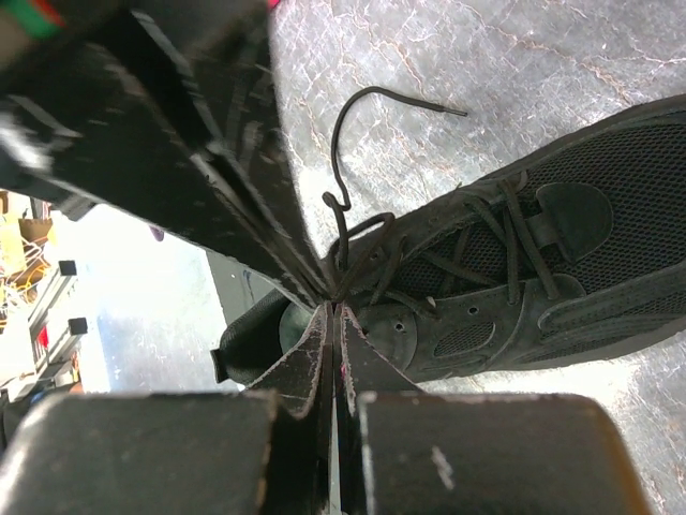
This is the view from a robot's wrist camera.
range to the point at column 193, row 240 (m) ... 0.109
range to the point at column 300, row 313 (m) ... 0.279
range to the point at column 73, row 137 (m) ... 0.065
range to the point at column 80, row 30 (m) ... 0.063
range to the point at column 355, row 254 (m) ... 0.193
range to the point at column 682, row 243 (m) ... 0.144
